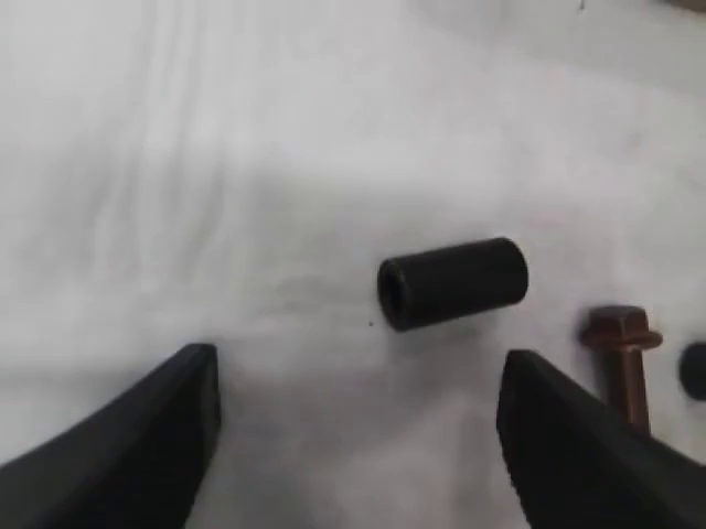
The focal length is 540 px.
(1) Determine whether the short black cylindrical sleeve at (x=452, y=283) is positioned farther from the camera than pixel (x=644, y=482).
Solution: Yep.
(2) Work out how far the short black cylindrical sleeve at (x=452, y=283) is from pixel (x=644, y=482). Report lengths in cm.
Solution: 5.4 centimeters.
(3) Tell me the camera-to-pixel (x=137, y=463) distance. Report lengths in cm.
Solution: 8.0 centimeters.
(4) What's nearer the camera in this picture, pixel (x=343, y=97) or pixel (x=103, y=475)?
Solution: Pixel (x=103, y=475).
